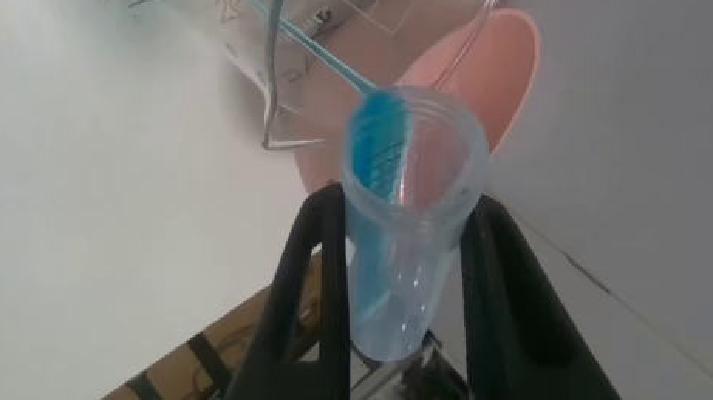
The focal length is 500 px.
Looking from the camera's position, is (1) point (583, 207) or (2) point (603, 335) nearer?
(1) point (583, 207)

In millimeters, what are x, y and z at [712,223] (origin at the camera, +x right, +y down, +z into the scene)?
(229, 15, 319)

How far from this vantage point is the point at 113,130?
0.708ft

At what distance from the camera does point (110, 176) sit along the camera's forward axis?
0.754 feet

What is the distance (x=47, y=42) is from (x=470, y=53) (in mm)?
208

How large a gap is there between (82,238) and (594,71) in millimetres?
318

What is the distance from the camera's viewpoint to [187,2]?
0.661 feet

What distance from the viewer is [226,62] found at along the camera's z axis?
0.233m

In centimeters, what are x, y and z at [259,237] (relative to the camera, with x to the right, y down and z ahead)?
(-6.7, 2.6, 34.7)

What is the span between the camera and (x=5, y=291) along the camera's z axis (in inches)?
9.07

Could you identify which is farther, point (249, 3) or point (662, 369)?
point (662, 369)

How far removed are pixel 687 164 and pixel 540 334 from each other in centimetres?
29.2

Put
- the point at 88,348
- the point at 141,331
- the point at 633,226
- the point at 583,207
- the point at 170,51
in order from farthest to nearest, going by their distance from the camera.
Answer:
1. the point at 583,207
2. the point at 633,226
3. the point at 141,331
4. the point at 88,348
5. the point at 170,51

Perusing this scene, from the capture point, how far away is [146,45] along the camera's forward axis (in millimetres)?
201

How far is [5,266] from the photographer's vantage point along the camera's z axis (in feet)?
0.728

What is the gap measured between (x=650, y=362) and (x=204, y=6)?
1.463ft

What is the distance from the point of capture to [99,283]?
27.0 cm

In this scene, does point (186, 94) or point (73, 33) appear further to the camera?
point (186, 94)

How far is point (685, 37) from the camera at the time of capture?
277 millimetres

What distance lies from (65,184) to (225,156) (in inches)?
3.14

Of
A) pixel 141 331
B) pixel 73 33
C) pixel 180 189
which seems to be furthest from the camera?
pixel 141 331

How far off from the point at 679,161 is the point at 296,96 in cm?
24.2

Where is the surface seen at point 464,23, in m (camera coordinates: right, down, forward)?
(0.044, -0.072, 0.208)
